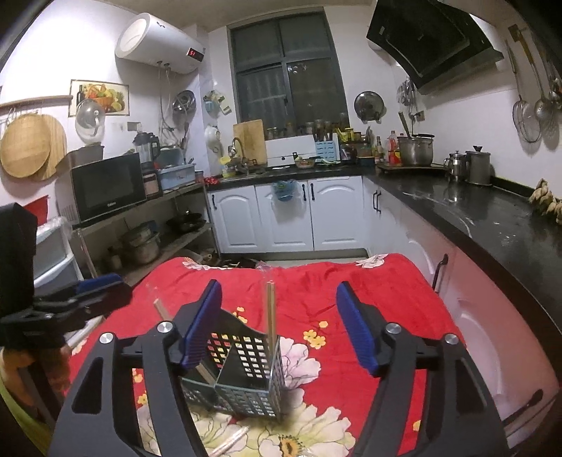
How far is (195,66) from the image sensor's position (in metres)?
1.55

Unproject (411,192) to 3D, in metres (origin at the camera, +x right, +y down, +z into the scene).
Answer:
(0.431, -0.123, 0.601)

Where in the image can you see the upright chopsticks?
[270,316]

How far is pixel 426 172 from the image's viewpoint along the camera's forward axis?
94.0 cm

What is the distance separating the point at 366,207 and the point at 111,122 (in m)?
2.01

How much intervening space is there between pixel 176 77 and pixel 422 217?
235.3cm

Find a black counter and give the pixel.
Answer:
(492, 218)

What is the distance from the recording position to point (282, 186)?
1.56 metres

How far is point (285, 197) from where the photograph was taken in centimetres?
157.4

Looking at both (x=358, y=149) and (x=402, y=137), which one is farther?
(x=358, y=149)

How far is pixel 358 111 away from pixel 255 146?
1.08 m

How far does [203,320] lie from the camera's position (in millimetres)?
85

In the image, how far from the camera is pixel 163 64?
4.051 ft

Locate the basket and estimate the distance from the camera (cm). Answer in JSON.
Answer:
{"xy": [242, 376], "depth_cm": 25.0}

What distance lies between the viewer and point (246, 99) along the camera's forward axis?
210.1 centimetres

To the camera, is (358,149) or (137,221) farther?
(358,149)

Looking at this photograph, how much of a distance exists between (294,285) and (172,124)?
199.6cm

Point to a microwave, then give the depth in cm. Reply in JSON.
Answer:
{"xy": [105, 186], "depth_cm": 76.6}

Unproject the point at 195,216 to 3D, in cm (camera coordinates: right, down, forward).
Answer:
(-70.4, -11.8, 172.3)

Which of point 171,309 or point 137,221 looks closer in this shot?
point 171,309

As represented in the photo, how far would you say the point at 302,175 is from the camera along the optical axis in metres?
1.56
